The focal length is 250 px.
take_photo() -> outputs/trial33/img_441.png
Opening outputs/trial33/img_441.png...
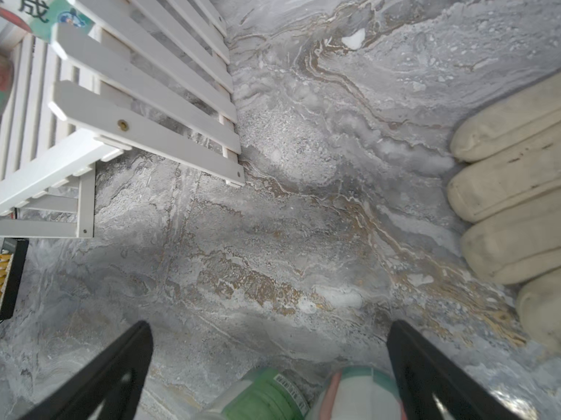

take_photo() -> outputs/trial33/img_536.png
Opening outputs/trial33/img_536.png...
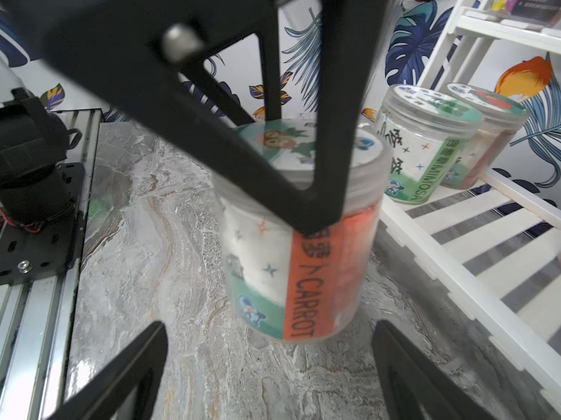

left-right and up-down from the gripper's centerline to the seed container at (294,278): 0.8 centimetres right, then 1.5 centimetres up
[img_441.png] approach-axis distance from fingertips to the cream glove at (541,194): 7.7 centimetres
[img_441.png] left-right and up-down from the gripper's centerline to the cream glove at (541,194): 16.7 centimetres right, then 2.0 centimetres up
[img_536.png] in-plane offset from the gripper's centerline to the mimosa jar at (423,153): 13.2 centimetres right, then 2.2 centimetres up
